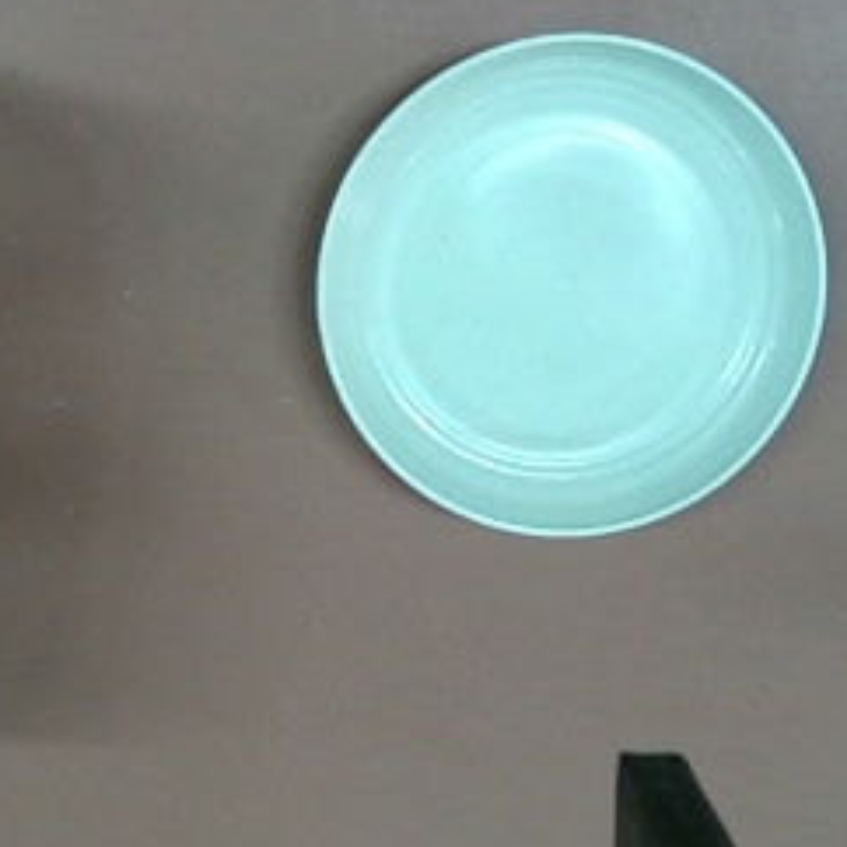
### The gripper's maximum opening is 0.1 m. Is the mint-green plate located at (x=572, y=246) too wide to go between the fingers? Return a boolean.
True

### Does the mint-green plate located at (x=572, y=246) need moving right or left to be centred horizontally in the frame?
Left

